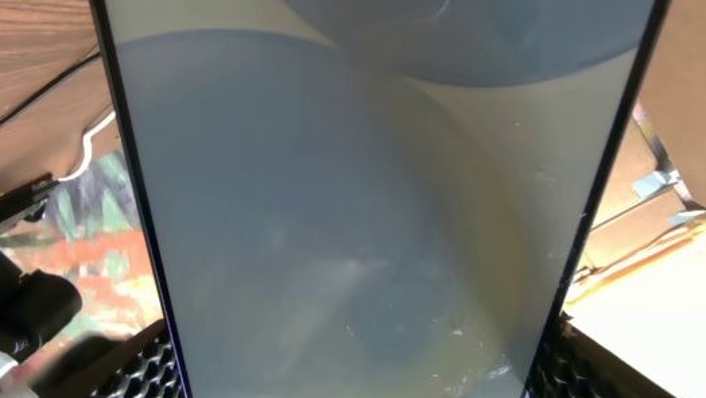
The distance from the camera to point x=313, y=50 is 6 cm.
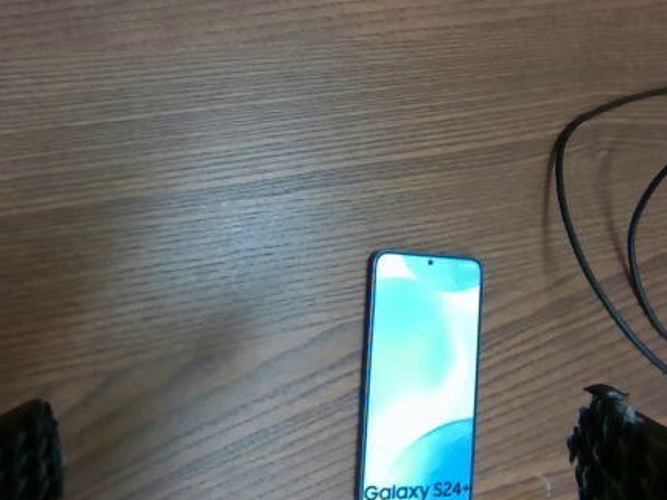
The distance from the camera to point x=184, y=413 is 27 cm.
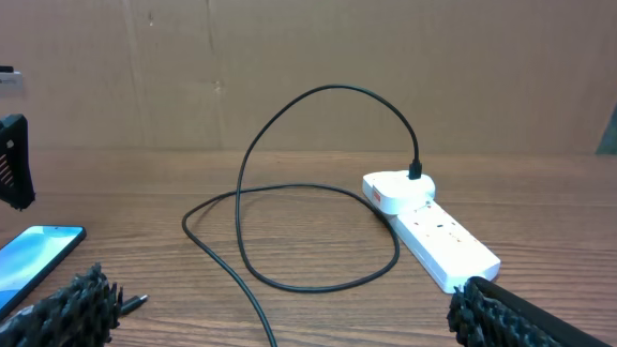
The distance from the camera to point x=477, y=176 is 54 cm.
